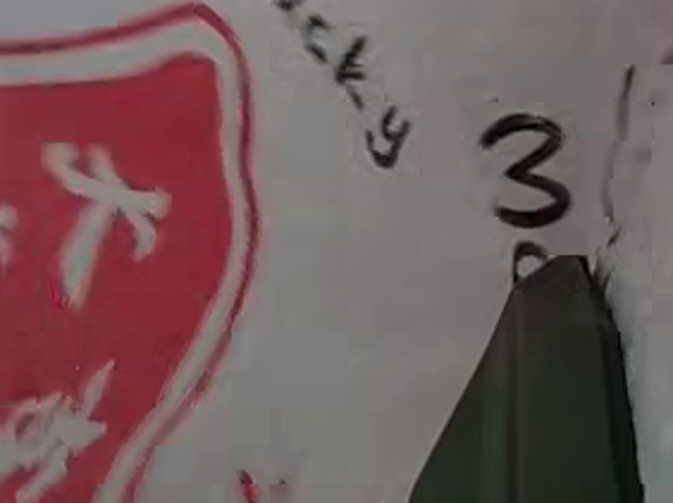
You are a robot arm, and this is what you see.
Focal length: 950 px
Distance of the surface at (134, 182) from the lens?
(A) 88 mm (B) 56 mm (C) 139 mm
(C)
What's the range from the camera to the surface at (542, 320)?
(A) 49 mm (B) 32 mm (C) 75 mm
(C)
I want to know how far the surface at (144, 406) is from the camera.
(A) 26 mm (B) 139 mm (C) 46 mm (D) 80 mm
(B)
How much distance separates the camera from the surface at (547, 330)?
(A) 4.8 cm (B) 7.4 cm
(B)
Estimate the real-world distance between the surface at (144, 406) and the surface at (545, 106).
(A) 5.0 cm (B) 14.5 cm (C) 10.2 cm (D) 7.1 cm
(D)
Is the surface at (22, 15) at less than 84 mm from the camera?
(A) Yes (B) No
(B)
